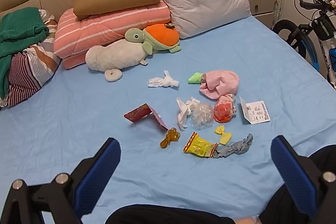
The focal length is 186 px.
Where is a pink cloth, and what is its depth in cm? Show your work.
Position in the image: (220, 83)
Opposite edges: (200, 85), (238, 85)
Span in pixels = 238 - 200 = 38 px
True span ≈ 13.4 cm
Depth = focal length · true span / span in pixels = 186 · 13.4 / 38 = 65.6 cm
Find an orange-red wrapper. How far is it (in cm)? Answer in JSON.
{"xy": [224, 111], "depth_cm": 56.4}
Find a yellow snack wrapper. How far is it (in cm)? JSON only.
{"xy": [198, 148], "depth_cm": 51.1}
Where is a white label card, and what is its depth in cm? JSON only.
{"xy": [255, 112], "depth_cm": 60.8}
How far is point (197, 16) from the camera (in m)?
0.833
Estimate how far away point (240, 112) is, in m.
0.612
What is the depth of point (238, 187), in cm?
45.0
